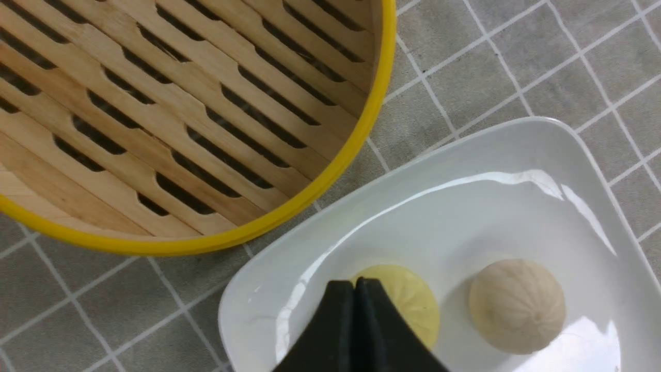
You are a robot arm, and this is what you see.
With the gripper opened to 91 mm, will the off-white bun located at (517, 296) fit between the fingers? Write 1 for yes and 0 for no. 1
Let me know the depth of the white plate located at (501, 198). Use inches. The depth is 11.2 in.
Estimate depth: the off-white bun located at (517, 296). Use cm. Close to 24.8 cm.
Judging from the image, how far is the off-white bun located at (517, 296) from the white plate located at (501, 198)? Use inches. My estimate is 2.5 in.
